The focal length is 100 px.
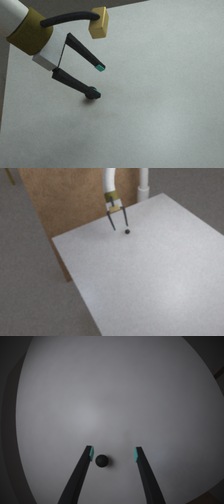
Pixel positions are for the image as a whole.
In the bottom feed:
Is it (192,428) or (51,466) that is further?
(51,466)

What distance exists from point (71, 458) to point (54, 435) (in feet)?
0.323

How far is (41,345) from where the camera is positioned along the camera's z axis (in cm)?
44.8

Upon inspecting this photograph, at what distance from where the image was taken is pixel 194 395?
20.9 cm

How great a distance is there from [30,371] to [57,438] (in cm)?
47.3

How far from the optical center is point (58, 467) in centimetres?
27.8

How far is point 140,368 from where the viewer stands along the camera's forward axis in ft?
0.839

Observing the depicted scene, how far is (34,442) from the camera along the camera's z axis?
0.321 meters

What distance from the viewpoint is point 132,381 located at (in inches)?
10.09

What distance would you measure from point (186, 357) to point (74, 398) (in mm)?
389

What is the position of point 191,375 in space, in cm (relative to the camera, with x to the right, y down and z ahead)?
(23.7, -13.2, 21.5)

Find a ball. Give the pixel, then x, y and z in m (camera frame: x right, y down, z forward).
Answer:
(102, 461), at (-0.023, 0.093, 0.216)

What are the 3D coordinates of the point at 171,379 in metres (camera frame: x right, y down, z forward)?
(0.165, -0.113, 0.231)

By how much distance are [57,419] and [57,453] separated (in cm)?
11.2

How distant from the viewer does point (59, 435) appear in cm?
29.1

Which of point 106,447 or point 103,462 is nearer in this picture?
point 103,462

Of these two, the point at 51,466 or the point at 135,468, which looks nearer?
the point at 135,468

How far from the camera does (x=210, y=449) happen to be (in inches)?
6.97
